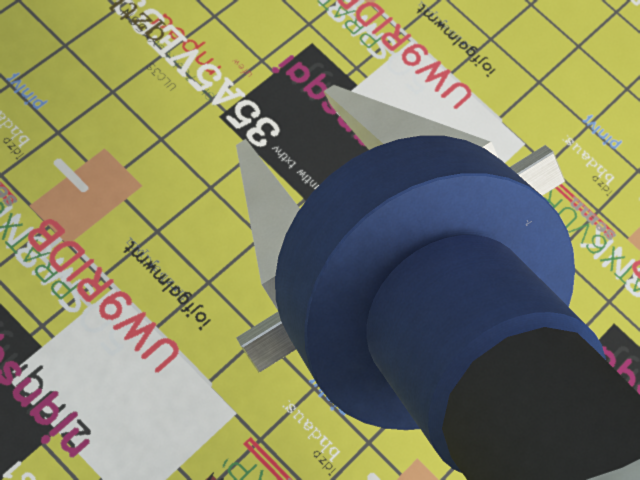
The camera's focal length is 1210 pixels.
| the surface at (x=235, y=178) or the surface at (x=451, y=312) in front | The surface at (x=451, y=312) |
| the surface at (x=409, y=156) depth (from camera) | 33.7 centimeters |
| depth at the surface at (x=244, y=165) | 44.1 centimeters |
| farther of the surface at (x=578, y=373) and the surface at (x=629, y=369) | The surface at (x=629, y=369) |
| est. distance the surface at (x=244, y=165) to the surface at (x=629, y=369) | 25.5 centimeters |
